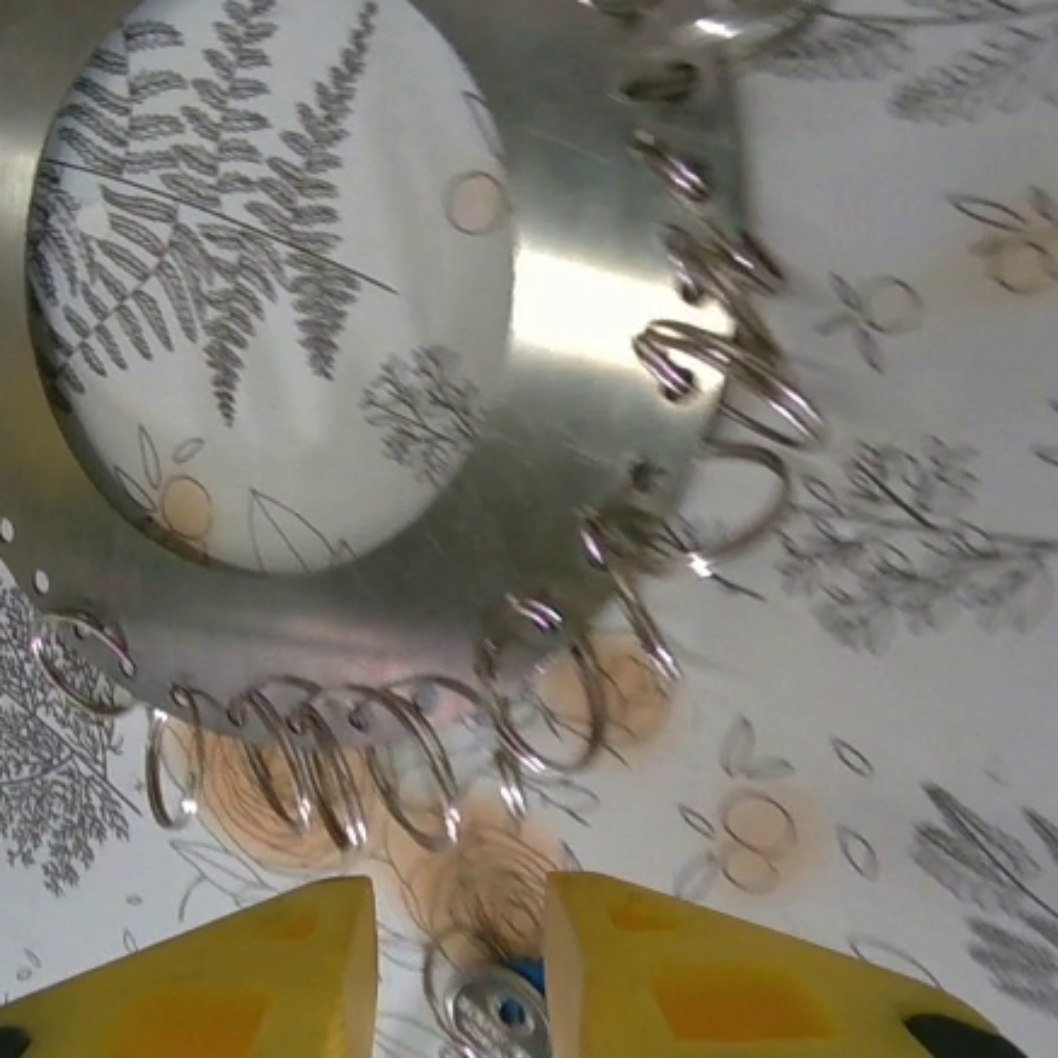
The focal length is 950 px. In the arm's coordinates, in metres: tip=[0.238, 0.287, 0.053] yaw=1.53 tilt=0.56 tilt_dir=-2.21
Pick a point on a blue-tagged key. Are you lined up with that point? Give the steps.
Blue-tagged key: pixel (504, 1047)
Where the gripper would land: (594, 785)
Error right in the picture ≈ -0.014 m
Error up in the picture ≈ -0.044 m
Picture right, in the arm's axes = (cos(yaw), sin(yaw)) = (cos(1.53), sin(1.53)) = (0.041, 0.999)
Picture up, in the arm's axes = (-sin(yaw), cos(yaw)) = (-0.999, 0.041)
Move = error right · picture right + error up · picture up = -0.014 · (0.041, 0.999) + (-0.044) · (-0.999, 0.041) = (0.043, -0.016) m
Goal = tip + move = (0.238, 0.287) + (0.043, -0.016) = (0.281, 0.271) m
Distance to move = √(0.043² + (-0.016)²) = 0.046 m
Lined up (within 0.02 m)? 0.046 ≥ 0.02, so no
